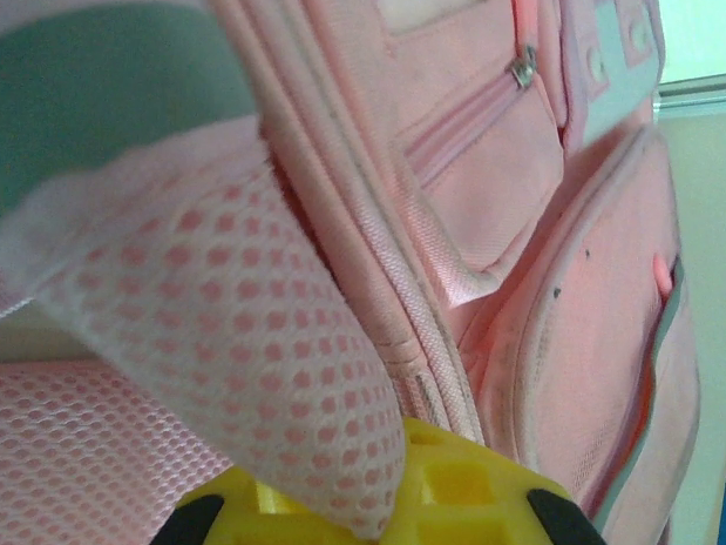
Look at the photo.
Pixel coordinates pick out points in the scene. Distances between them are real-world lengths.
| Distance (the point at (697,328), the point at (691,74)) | 35.2 cm |
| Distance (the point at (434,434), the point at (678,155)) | 76.4 cm |
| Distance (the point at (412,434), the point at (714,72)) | 77.4 cm |
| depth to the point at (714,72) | 61.5 cm |
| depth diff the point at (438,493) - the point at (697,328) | -54.9 cm |
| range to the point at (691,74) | 62.8 cm |
